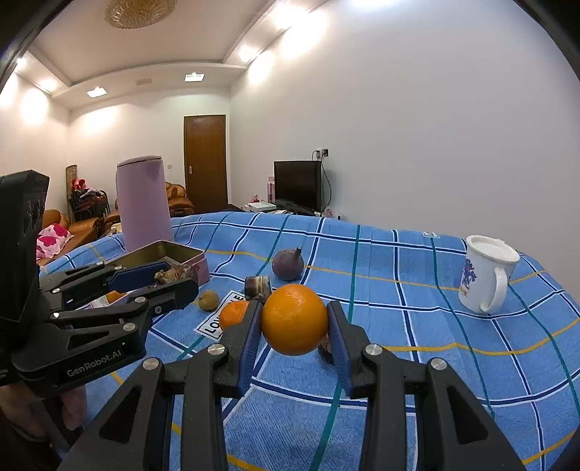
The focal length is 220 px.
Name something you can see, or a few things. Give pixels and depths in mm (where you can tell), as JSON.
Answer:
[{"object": "white mug", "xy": [486, 275]}, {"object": "large orange", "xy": [294, 324], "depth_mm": 101}, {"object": "small yellowish fruit", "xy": [209, 300], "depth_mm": 268}, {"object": "brown chunk", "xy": [257, 284], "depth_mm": 283}, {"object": "brown door", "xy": [205, 163], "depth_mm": 3997}, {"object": "purple fruit", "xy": [288, 265], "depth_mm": 337}]

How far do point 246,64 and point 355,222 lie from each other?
11.135 feet

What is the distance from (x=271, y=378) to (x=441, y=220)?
130.4cm

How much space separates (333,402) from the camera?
15.0 cm

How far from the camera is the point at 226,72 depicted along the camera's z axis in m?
2.94

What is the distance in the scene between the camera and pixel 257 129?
2855mm

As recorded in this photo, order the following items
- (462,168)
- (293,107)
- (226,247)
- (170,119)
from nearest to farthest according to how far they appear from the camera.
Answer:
1. (226,247)
2. (462,168)
3. (293,107)
4. (170,119)

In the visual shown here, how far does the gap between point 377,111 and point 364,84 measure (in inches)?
10.94

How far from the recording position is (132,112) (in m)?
2.84

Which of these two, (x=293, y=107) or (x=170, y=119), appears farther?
(x=170, y=119)

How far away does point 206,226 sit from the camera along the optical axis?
507mm

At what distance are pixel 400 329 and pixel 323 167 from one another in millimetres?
1862

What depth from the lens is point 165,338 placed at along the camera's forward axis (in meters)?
0.21

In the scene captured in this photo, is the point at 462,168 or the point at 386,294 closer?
the point at 386,294

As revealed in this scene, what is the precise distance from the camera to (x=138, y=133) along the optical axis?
3.07m

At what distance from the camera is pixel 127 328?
0.270 ft

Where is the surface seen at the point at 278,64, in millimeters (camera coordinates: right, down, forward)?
(-181, -2348, 2104)

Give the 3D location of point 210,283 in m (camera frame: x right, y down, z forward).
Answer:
(-0.130, 0.055, 0.336)
